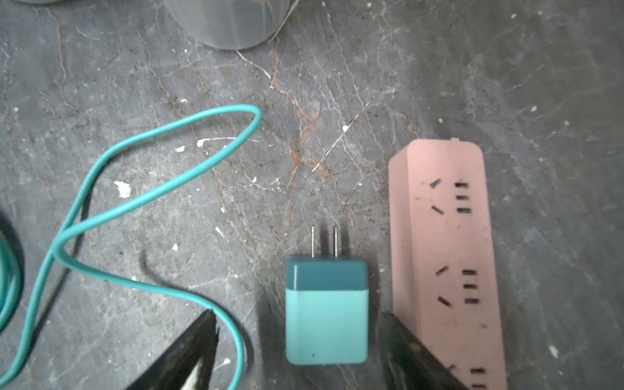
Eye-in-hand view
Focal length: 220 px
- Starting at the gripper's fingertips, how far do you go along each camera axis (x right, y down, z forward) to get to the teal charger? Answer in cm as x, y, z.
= (1.1, -1.3, 0.5)
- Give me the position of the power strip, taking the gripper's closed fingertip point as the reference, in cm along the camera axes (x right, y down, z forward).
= (7.1, -0.7, 1.2)
